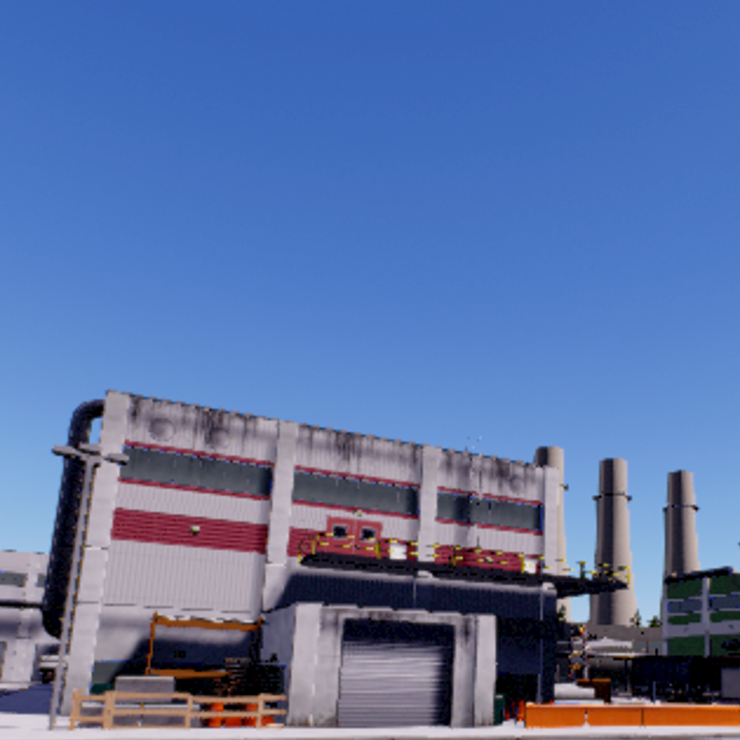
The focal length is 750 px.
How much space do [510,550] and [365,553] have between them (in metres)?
8.87

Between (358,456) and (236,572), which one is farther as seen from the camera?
(358,456)

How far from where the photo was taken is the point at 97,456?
1179 inches

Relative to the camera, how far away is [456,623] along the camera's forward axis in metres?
31.6

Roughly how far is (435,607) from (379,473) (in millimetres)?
8019

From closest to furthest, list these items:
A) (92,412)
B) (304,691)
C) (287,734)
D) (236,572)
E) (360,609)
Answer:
1. (287,734)
2. (304,691)
3. (360,609)
4. (236,572)
5. (92,412)

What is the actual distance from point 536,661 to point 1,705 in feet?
92.2

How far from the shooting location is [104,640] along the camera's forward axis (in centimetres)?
3484

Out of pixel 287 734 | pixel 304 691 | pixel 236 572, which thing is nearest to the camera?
pixel 287 734

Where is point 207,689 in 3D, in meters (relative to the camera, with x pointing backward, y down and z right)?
(-35.28, 15.35, -7.68)

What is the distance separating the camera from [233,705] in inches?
1227

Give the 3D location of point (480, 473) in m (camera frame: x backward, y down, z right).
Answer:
(-43.14, 6.23, 6.46)

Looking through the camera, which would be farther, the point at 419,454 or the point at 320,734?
the point at 419,454

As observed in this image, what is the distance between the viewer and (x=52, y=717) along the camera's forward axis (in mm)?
26253

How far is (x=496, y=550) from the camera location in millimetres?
42043

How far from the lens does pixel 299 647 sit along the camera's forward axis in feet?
95.8

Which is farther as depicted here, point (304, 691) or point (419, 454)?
point (419, 454)

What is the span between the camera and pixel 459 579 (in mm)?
40574

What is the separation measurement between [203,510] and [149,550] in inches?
122

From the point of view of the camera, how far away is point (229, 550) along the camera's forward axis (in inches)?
1489

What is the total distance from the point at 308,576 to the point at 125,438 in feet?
35.8

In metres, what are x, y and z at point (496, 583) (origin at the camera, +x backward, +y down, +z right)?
(-41.13, 12.37, 7.20)

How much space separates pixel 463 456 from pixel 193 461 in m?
14.7
